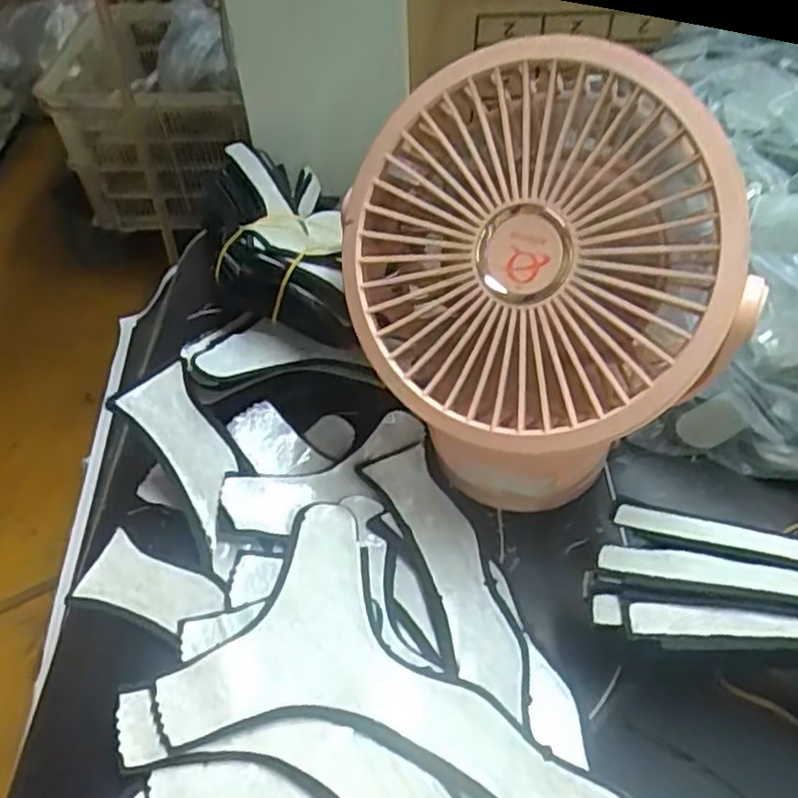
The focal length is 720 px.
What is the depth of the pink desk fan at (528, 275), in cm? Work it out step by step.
Edges: (388, 388), (706, 106)
Actual span: about 15.5 cm
Span in the image = sqrt((706 - 388)^2 + (388 - 106)^2) = 425 px
Depth = focal length * actual span / span in the image = 720 * 15.5 / 425 = 26.3 cm
